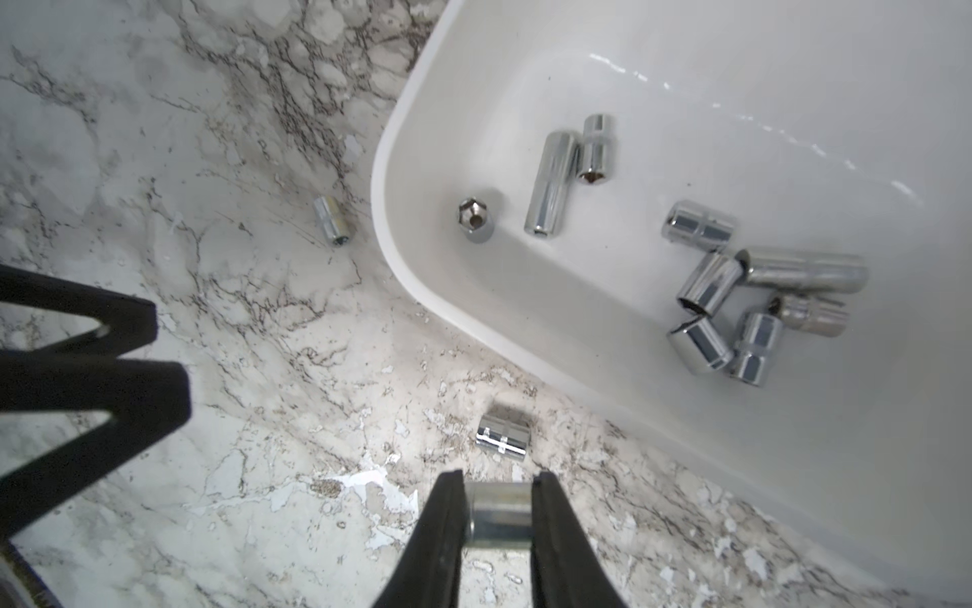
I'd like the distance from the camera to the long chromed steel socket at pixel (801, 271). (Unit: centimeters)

Somewhere near 15.2 centimeters.

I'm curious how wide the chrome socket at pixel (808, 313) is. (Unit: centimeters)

Just about 1.5 centimeters.

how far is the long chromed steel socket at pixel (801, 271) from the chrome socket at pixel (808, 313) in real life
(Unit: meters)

Somewhere around 0.018 meters.

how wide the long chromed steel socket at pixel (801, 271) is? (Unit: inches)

Around 0.7 inches across.

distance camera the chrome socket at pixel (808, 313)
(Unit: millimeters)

That's 148 millimeters.

